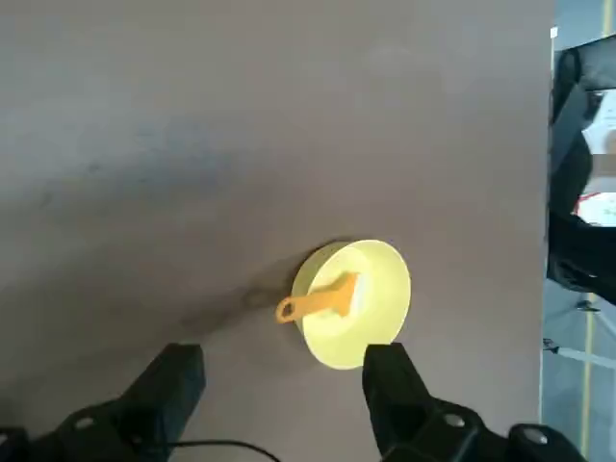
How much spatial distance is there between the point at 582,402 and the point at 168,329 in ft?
10.428

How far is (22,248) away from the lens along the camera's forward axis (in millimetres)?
233

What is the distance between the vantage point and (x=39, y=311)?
24.3 cm

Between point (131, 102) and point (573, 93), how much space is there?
0.834 metres

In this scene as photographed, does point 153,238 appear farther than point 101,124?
Yes

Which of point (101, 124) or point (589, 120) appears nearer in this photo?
point (101, 124)

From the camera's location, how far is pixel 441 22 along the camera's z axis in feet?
1.246

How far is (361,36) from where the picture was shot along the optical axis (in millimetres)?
334

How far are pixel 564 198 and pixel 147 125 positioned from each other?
1.184 m

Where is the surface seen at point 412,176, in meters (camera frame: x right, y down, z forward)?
(0.107, -0.062, 0.394)

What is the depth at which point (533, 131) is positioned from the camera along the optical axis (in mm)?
492

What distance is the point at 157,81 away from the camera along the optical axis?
256mm

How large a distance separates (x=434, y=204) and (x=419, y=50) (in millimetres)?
161

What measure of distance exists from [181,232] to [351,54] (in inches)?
8.47

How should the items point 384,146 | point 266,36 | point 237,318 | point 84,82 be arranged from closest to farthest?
1. point 84,82
2. point 266,36
3. point 237,318
4. point 384,146

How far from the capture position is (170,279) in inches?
11.15

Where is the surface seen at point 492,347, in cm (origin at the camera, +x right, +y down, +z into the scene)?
(26.1, 16.3, 53.2)

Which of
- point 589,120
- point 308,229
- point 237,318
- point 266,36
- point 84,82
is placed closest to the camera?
point 84,82

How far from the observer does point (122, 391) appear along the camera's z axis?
27.8 centimetres

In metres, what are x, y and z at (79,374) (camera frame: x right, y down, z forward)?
(-0.164, 0.099, 0.261)

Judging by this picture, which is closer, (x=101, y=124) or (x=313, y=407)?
(x=101, y=124)

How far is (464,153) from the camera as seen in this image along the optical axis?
0.430m

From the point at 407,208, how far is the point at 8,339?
352 mm
